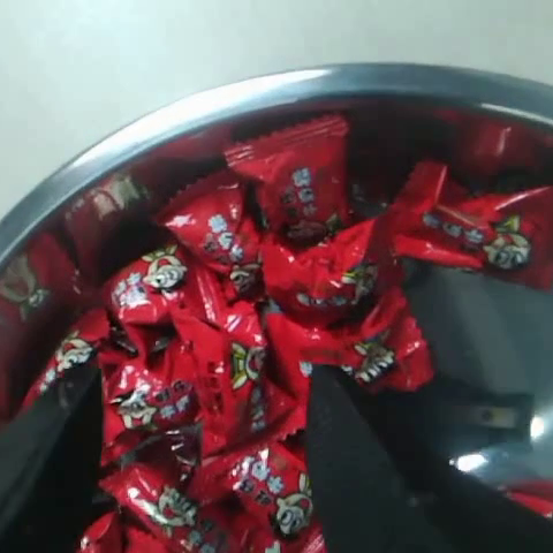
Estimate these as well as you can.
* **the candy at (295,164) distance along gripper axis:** 0.030 m
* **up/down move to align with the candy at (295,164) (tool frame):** 0.045 m up
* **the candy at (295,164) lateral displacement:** 0.021 m to the right
